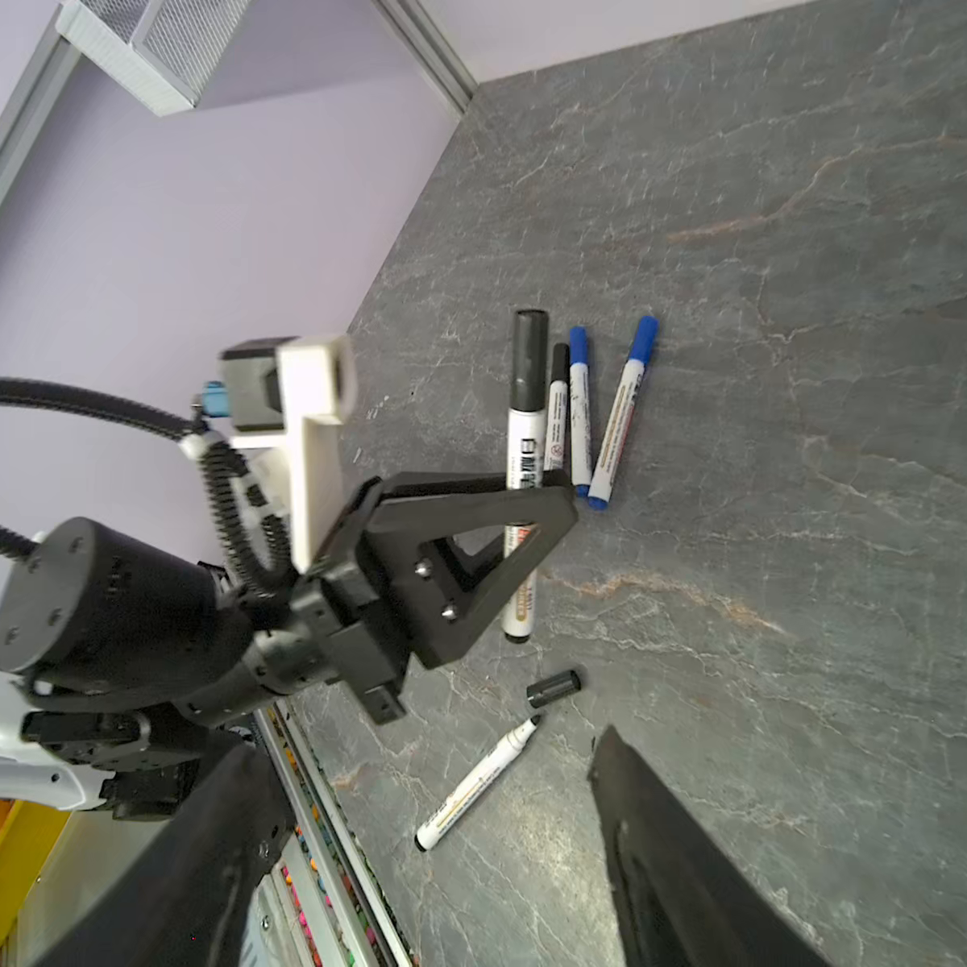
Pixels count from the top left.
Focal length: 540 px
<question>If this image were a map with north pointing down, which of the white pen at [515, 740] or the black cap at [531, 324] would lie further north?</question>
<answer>The white pen.</answer>
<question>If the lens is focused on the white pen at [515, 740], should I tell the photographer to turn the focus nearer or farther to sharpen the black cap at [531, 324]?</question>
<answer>Nearer.</answer>
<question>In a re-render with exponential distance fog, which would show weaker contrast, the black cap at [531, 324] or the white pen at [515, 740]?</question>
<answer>The white pen.</answer>
